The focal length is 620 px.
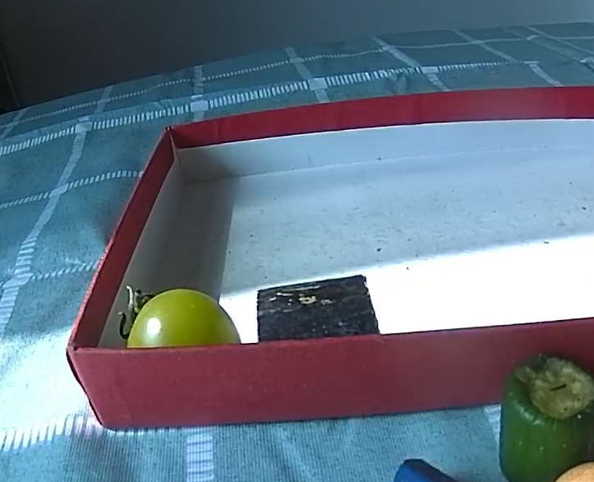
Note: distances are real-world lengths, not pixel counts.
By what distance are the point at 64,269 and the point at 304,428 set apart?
0.503 feet

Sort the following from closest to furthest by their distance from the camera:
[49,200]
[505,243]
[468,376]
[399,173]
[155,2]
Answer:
[468,376]
[505,243]
[399,173]
[49,200]
[155,2]

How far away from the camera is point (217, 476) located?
0.541ft

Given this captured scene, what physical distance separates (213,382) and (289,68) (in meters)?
0.42

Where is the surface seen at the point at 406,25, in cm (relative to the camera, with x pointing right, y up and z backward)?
(21.2, 40.2, -108.7)

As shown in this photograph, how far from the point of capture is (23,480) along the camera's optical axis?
16.5cm

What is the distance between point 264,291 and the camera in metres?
0.18

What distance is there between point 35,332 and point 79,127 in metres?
0.26

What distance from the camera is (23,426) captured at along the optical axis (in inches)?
7.40

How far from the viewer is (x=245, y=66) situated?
56.1cm

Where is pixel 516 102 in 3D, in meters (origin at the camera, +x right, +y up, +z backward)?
(0.122, 0.078, -0.320)

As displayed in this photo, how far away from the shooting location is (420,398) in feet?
0.57

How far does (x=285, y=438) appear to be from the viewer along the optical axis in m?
0.17

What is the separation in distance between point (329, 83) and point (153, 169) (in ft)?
0.71

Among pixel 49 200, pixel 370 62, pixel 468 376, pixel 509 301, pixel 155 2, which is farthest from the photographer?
pixel 155 2

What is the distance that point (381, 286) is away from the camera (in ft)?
0.76

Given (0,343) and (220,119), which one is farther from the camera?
(220,119)

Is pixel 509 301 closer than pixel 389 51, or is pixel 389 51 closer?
pixel 509 301

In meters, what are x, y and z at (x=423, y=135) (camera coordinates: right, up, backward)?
(0.069, 0.058, -0.325)

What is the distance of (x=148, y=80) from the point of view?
580 millimetres

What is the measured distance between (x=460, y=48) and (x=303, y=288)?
442mm

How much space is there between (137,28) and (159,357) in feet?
3.63
